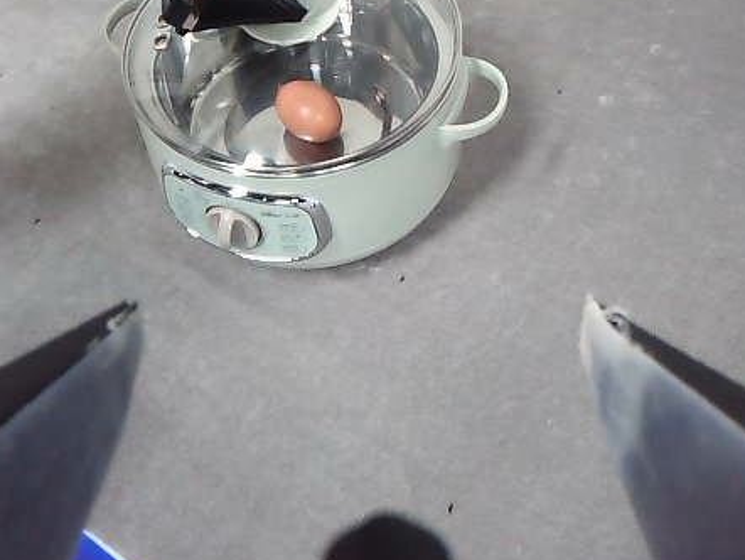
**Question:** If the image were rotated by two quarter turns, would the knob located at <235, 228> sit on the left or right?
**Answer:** right

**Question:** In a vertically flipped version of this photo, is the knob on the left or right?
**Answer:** left

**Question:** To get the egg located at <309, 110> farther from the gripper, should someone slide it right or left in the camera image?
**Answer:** left

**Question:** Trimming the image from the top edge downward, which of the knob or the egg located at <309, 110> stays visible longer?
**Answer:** the knob

